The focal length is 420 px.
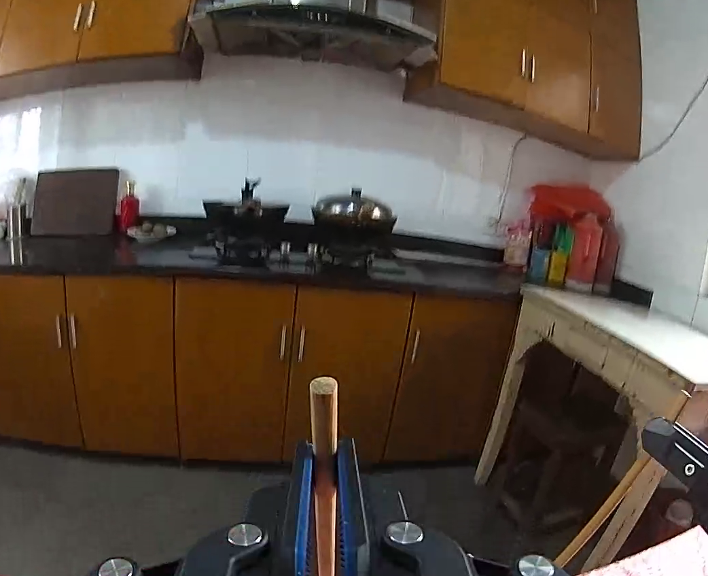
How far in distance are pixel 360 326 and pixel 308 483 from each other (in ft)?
4.16

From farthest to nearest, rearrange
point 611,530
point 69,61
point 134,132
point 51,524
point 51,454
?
point 134,132, point 51,454, point 69,61, point 51,524, point 611,530

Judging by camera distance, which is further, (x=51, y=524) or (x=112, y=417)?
(x=112, y=417)

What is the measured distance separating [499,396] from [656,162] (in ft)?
4.53

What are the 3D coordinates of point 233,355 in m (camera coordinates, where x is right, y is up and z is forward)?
(-0.386, -0.211, 1.293)

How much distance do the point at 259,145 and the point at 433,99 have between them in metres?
0.77

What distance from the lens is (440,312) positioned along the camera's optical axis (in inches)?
55.35

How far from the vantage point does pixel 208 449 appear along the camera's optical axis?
136.5 centimetres

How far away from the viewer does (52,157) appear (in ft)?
4.93

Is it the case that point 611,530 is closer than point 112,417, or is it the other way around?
point 611,530

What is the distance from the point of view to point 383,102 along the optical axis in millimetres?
1769

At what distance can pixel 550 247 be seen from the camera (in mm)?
1928

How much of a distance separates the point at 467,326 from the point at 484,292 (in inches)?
5.33

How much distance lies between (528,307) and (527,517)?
72.7 cm

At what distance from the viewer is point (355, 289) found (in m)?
1.32

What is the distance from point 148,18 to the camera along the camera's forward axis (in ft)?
3.76

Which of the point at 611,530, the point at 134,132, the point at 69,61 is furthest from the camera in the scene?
the point at 134,132

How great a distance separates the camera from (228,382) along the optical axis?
1.31 meters

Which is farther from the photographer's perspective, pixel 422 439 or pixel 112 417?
pixel 422 439

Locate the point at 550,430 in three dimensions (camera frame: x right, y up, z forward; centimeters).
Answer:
(62.2, -42.2, 115.5)

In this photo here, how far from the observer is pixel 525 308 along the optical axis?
1.39 m

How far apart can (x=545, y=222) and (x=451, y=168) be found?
537 millimetres

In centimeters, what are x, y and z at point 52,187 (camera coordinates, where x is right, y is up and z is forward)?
(-131.1, 50.0, 147.4)
